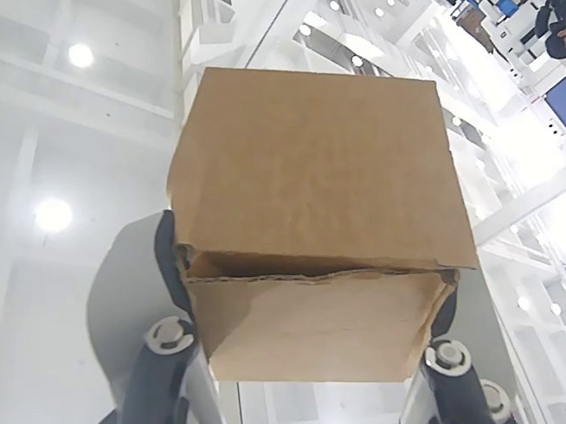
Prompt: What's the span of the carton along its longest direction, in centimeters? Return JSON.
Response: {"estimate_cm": 10.3}

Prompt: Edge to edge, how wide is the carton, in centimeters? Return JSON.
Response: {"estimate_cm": 7.2}

